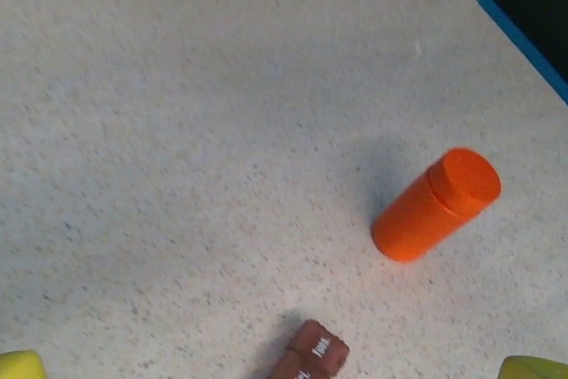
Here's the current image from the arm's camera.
What does the orange bottle measure lengthwise?
a: 11.5 centimeters b: 18.6 centimeters
Answer: a
In this image, is the orange bottle narrower than 7 centimeters?
a: Yes b: No
Answer: a
